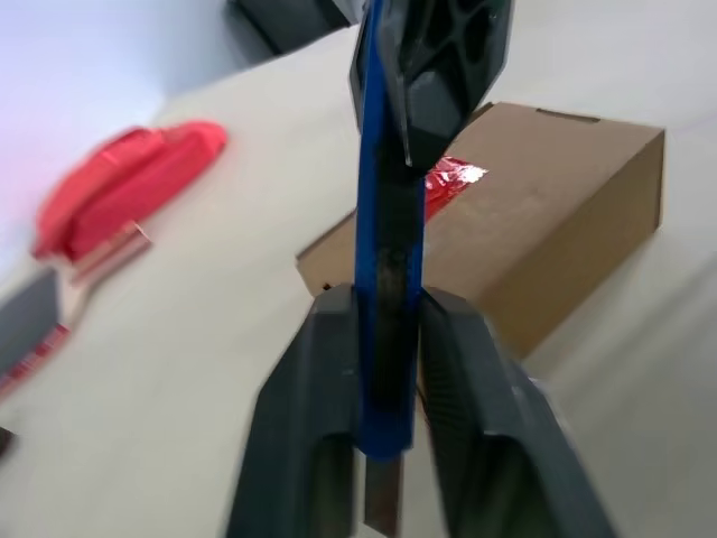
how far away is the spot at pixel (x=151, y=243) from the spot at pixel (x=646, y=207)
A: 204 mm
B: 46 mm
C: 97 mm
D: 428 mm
D: 428 mm
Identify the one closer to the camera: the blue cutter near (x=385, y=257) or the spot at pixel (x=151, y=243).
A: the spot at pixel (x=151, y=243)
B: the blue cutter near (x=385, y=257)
B: the blue cutter near (x=385, y=257)
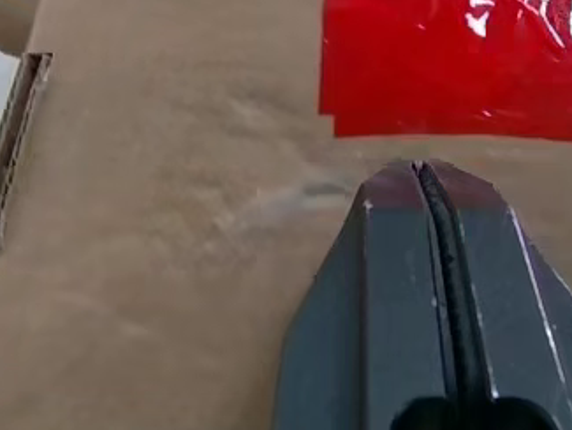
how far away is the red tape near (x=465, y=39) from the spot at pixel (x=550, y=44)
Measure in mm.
15 mm
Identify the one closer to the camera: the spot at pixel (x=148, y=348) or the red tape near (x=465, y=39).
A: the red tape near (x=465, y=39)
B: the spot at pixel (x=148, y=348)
B: the spot at pixel (x=148, y=348)
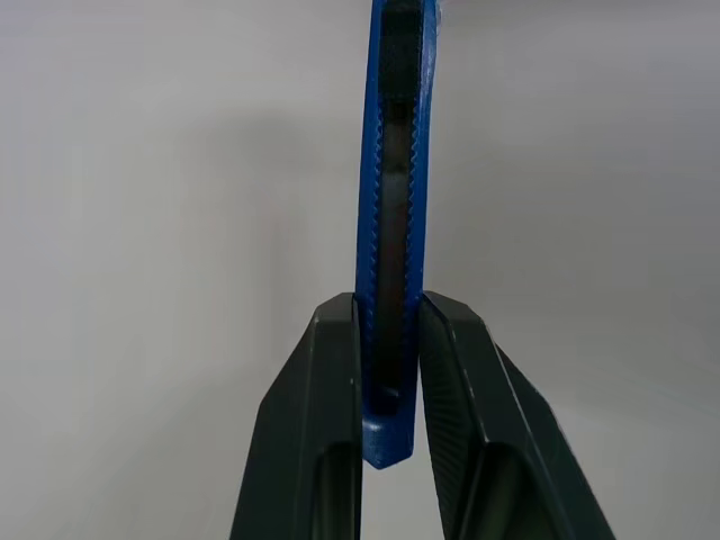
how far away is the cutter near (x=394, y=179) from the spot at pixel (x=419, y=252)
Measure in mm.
16 mm
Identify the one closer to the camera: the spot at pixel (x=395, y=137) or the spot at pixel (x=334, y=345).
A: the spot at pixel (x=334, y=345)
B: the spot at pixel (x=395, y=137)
A: the spot at pixel (x=334, y=345)
